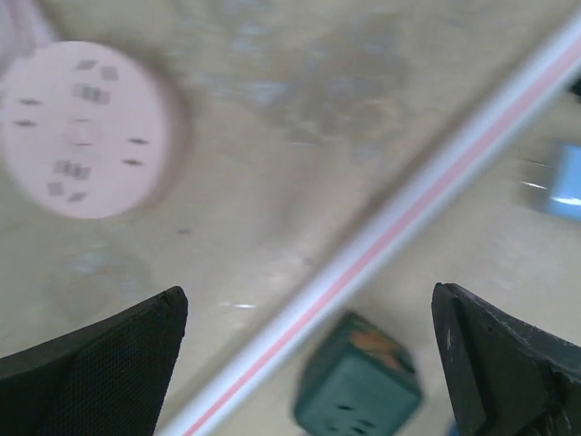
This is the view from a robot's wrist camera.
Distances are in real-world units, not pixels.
Report the point-to-point distance between the point at <377, 172> and the point at <309, 237>. Answer: about 61 millimeters
Depth of the point at <377, 172> from the viewer? Answer: about 252 millimeters
Distance from the point at <119, 186> to the point at <404, 194>? Answer: about 166 millimeters
Give me the depth of the point at <36, 358>. Answer: about 86 millimeters
